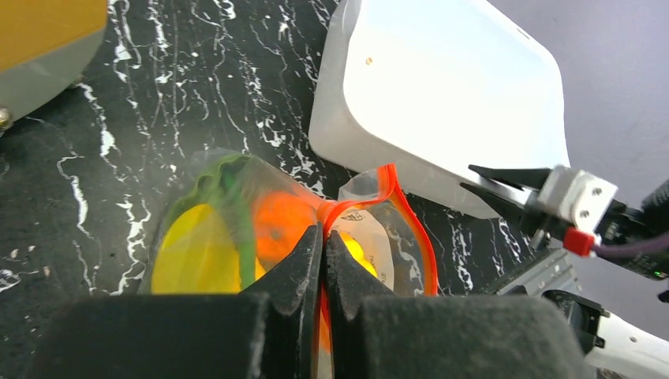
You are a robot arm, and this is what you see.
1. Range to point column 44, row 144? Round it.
32 cm.
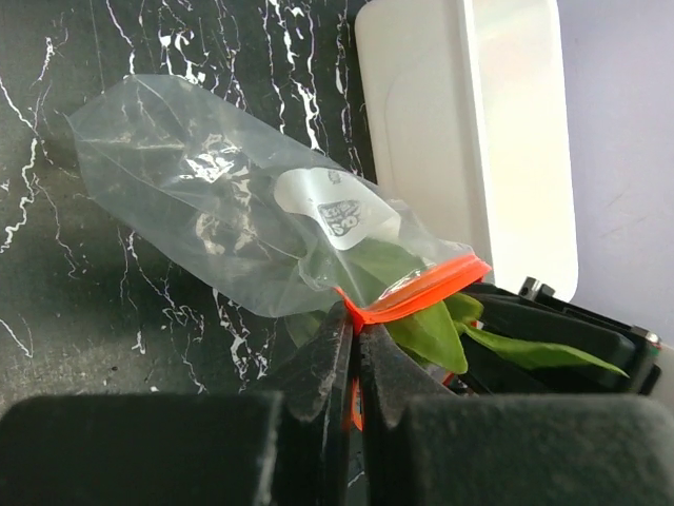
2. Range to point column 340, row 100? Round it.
48 cm.
